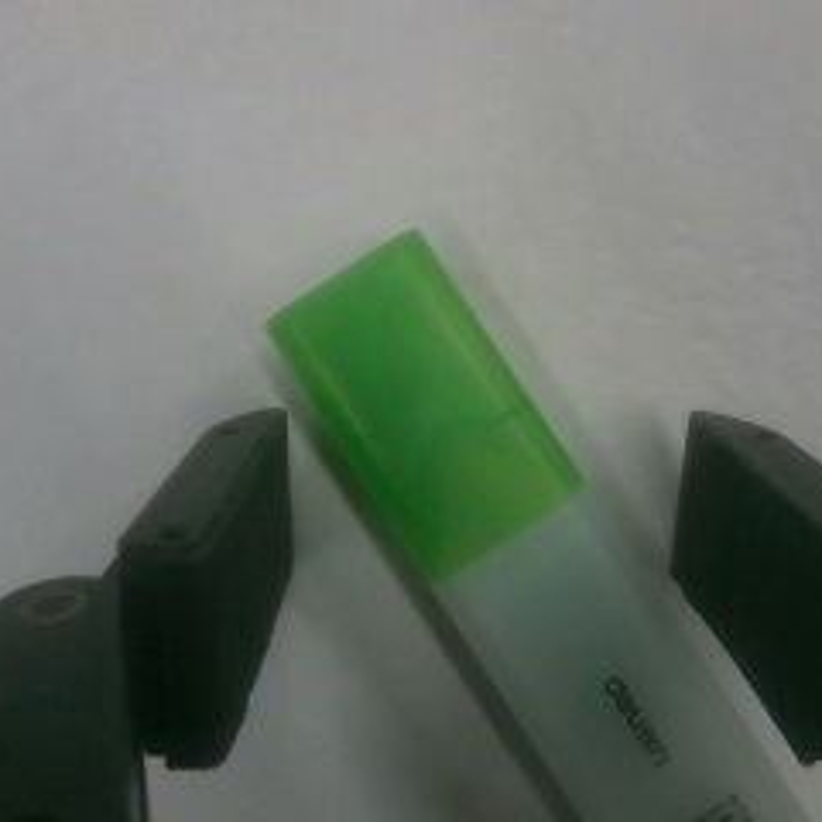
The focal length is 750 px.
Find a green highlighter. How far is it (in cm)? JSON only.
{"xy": [457, 457], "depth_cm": 9.3}
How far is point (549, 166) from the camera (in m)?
0.113
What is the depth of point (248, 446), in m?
0.080
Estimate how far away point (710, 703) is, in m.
0.094
